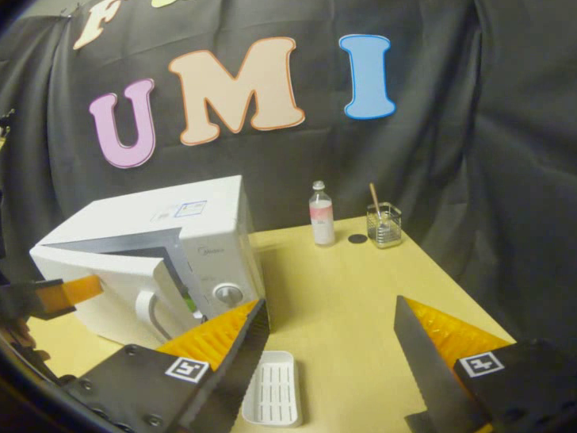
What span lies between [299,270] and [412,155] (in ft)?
1.647

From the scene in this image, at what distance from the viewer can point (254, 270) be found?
0.413 m

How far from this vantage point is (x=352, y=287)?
502 millimetres

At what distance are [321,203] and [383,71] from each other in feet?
1.512

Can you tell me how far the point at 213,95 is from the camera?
596 mm

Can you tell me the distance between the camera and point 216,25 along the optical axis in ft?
1.628

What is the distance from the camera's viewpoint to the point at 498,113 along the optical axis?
499 millimetres

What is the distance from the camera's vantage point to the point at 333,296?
1.604 feet

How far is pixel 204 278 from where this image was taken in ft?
1.103

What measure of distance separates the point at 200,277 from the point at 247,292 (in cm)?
7.4

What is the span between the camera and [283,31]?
51.4cm

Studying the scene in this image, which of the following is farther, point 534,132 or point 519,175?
point 519,175

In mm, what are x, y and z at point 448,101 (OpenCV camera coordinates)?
(484, -399, 592)

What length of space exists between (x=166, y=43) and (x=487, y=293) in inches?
57.78

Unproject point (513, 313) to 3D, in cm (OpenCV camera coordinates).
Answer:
(77.7, 42.9, 57.2)

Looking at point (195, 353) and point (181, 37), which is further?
point (181, 37)
